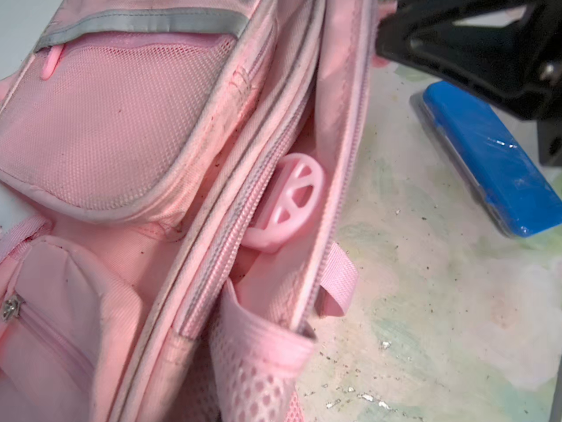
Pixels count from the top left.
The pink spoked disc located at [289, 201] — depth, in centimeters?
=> From the viewpoint of this photo, the pink spoked disc located at [289, 201] is 9.5 centimeters away.
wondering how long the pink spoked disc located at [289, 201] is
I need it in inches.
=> The estimated length of the pink spoked disc located at [289, 201] is 1.3 inches.
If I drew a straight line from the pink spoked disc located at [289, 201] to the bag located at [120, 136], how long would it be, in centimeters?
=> The distance from the pink spoked disc located at [289, 201] to the bag located at [120, 136] is 9.5 centimeters.
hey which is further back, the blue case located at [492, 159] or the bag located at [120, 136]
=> Between the bag located at [120, 136] and the blue case located at [492, 159], the one that lies farther from the camera is the blue case.
